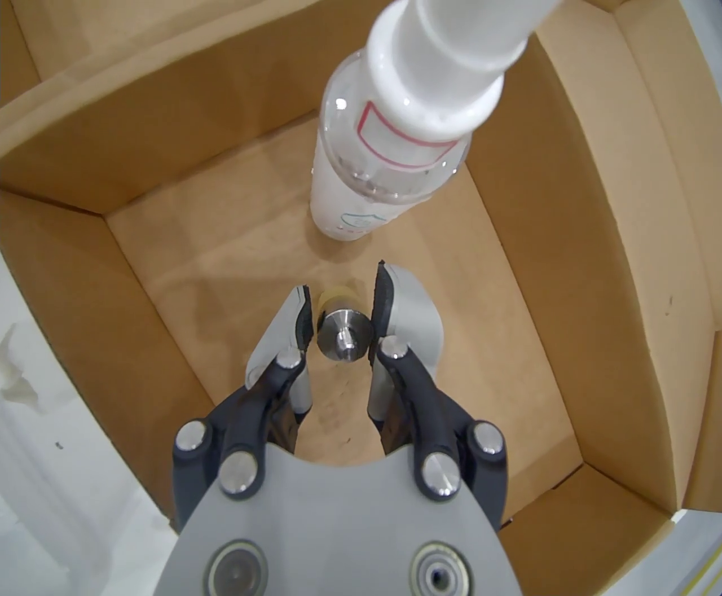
In this picture, how far from the camera is the upright bottle located at (388, 163) (cm)? No need to be exact. Tell me briefly.
Estimated at 6 cm.
Say whether pixel (154, 456) is located less than 6 cm from the camera that shot this. Return a boolean.
False
Distance from the upright bottle located at (388, 163) to pixel (320, 43) (cm)? No need to be exact. Tell me briefly.
About 9 cm, straight-line.
What is the distance between pixel (508, 393) and pixel (154, 456), measured point to point (cm)? No need to be exact. Tell me briefly.
Roughly 20 cm in a straight line.
Find the distance between pixel (566, 490) and the camera. Measure in cm. No need to be exact. Answer in a sentence.
Pixel (566, 490) sits about 18 cm away.
Range to pixel (320, 43) (cm)? No need to be exact. Answer in a sentence.
I'd say 11 cm.
